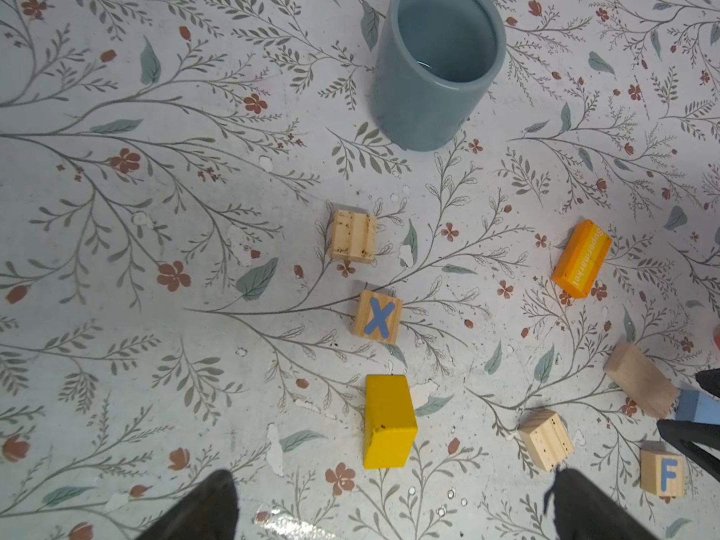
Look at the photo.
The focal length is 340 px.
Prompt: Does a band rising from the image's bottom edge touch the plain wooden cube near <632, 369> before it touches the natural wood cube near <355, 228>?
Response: yes

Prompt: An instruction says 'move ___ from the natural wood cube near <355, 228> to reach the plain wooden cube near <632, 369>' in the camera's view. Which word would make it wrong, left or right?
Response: left

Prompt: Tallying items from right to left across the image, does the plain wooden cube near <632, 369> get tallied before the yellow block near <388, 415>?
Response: yes

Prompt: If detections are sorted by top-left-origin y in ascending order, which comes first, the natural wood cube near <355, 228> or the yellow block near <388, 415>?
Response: the natural wood cube

